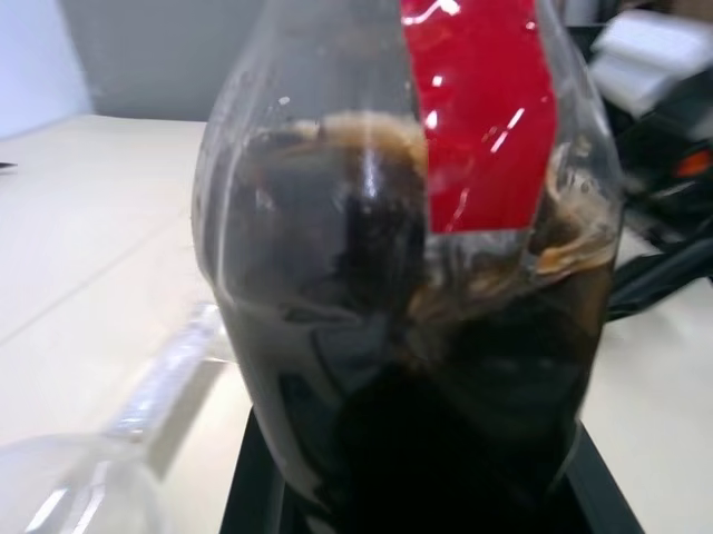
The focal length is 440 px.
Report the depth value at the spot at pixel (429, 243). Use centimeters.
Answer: The depth is 6.3 centimeters.
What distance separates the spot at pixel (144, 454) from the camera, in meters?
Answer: I'd say 0.196 meters.
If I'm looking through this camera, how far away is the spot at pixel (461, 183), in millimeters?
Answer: Depth: 65 millimeters.
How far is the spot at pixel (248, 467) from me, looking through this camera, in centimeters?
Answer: Depth: 6.2 centimeters.
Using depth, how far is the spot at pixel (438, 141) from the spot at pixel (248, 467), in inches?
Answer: Estimated: 2.2 inches.
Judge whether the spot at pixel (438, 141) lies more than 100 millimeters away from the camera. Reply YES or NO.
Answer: NO.
